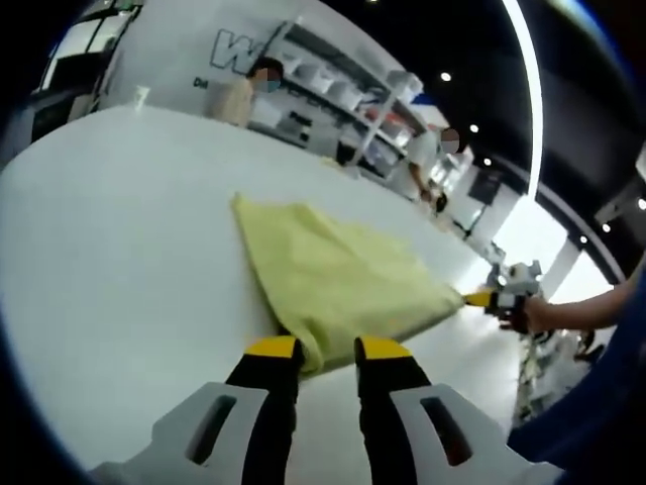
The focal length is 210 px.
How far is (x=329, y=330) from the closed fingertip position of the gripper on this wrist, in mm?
26

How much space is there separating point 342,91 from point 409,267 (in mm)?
2269

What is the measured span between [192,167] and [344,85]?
2.274 meters

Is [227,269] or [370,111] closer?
[227,269]

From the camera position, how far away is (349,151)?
286.1cm

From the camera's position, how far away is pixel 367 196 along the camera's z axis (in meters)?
0.778

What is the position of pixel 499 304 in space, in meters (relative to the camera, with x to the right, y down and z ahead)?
(0.294, 0.107, 0.272)

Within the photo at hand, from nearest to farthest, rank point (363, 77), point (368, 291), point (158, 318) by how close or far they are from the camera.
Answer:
point (158, 318)
point (368, 291)
point (363, 77)

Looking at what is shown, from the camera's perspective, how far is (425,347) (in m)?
0.201

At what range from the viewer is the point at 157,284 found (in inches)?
4.49

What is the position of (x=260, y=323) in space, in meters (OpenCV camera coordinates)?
(-0.048, 0.058, 0.140)

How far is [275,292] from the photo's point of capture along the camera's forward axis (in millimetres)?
163

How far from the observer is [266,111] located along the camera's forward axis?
1890 mm

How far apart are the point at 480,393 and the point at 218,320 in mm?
295

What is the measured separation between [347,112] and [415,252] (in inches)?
83.88

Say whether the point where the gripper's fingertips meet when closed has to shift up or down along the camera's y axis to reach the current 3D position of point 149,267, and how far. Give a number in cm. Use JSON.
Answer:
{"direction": "up", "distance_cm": 3.2}

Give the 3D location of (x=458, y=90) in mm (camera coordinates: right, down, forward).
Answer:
(2354, -2741, 2601)

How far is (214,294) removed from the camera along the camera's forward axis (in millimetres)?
138

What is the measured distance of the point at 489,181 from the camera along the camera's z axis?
5.406 feet

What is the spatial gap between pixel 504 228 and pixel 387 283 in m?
5.953

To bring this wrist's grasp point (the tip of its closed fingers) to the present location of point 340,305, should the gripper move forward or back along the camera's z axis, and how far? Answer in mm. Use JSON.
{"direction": "forward", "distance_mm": 55}

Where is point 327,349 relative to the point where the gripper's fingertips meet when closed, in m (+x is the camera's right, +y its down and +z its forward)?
(0.002, 0.025, 0.015)

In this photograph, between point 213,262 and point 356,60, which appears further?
point 356,60

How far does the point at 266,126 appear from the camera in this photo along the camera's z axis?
1784mm

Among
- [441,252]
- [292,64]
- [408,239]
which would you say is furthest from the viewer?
[292,64]

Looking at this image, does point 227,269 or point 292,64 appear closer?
point 227,269

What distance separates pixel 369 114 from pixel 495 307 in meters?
3.180
